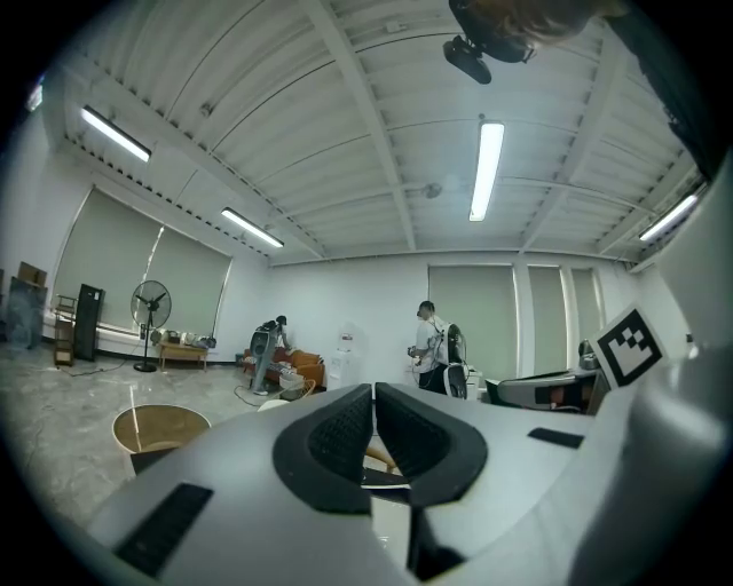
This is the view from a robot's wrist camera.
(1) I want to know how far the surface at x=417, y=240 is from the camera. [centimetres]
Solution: 281.3 centimetres
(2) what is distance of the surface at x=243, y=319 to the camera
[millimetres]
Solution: 3522 millimetres
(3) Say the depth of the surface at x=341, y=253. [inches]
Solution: 130.1 inches
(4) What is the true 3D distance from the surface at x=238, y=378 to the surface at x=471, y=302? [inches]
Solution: 169.4 inches
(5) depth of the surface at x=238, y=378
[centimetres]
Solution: 254.1 centimetres
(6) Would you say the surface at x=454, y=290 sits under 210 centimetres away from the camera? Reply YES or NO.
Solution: NO
